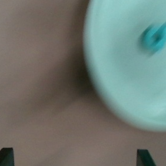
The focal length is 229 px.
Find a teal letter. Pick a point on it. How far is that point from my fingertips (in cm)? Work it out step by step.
Where the fingertips would meet: pixel (77, 156), depth ≈ 16.4 cm
Teal letter: pixel (158, 36), depth ≈ 23.1 cm
Ahead = object depth - fingertip depth = 23.1 - 16.4 = 6.7 cm
Right of the fingertips ≈ 7.8 cm
Down from the fingertips ≈ -9.7 cm
Distance = √(ahead² + right² + down²) = √(6.7² + 7.8² + (-9.7)²) = 14.1 cm
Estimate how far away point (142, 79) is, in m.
0.241
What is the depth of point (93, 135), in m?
0.253
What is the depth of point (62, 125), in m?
0.240
